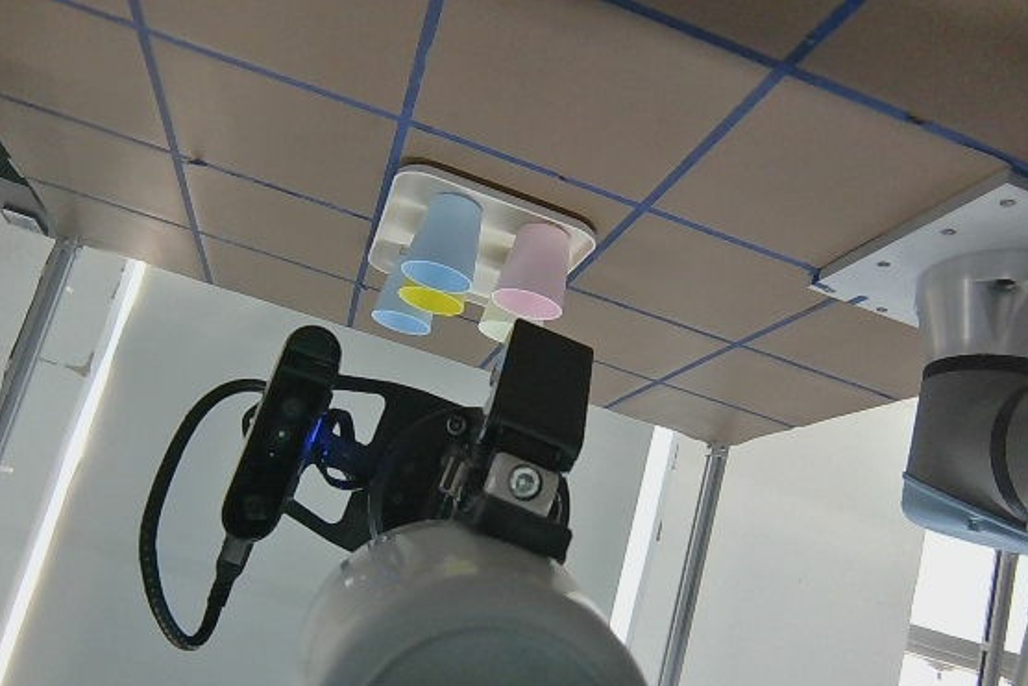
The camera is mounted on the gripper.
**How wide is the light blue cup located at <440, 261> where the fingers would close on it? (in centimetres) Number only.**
6.2

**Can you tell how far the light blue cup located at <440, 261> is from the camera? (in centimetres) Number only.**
86.0

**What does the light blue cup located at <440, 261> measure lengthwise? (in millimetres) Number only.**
96

